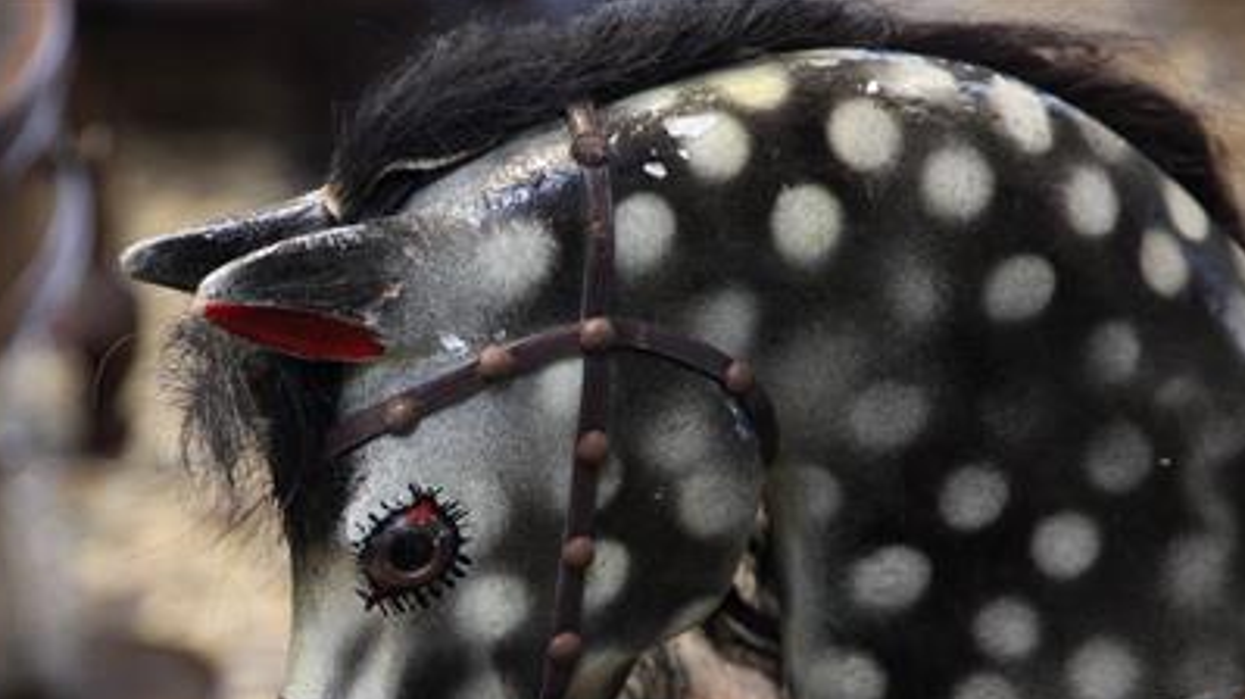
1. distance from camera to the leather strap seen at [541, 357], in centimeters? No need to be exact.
122 cm
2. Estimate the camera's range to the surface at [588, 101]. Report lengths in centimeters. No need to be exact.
125 cm
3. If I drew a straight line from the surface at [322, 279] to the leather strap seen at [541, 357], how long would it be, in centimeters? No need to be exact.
7 cm
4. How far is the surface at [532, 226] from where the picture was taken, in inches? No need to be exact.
48 in
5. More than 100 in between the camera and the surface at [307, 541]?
No
